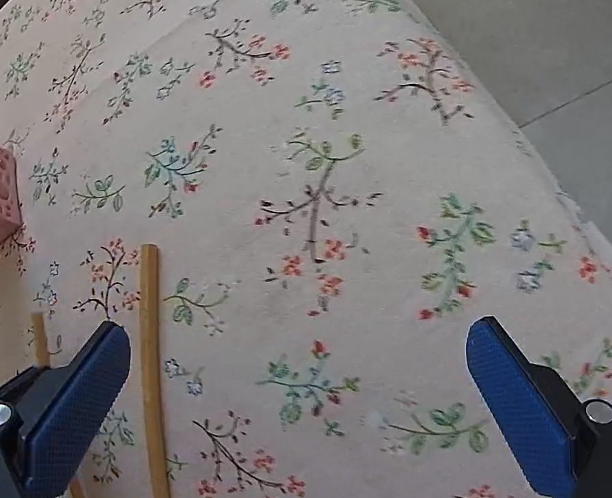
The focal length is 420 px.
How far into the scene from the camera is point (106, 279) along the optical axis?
0.700 feet

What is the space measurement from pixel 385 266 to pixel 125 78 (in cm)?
20.2

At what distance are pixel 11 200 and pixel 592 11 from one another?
696 millimetres

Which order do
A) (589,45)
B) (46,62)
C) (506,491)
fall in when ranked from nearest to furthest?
(506,491), (46,62), (589,45)

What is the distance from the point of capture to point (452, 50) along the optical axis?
0.663ft

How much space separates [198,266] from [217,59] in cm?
11.9

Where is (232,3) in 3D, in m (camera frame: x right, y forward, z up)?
(-0.046, 0.228, 0.152)

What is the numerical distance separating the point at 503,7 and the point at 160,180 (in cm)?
50.4

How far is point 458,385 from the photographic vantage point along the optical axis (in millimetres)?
159

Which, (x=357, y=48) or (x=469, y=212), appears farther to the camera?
(x=357, y=48)

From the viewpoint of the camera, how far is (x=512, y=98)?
43.1 centimetres

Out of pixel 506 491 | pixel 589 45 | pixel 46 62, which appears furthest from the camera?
pixel 589 45

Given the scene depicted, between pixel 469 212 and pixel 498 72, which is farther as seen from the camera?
pixel 498 72

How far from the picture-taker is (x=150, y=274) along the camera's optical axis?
0.20 metres

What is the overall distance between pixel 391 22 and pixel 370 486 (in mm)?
225

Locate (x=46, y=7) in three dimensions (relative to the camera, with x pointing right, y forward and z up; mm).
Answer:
(-237, 281, 213)

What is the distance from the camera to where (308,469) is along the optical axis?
168mm

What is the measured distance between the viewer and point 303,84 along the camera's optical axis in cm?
20.3

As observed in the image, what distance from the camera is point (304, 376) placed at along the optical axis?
17.7 centimetres

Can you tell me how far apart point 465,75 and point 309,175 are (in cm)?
9.5

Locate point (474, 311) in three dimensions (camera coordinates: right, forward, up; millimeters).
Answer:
(69, 163, -27)

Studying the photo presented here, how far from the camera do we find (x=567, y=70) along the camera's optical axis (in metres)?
0.41

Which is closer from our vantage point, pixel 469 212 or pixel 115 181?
pixel 469 212
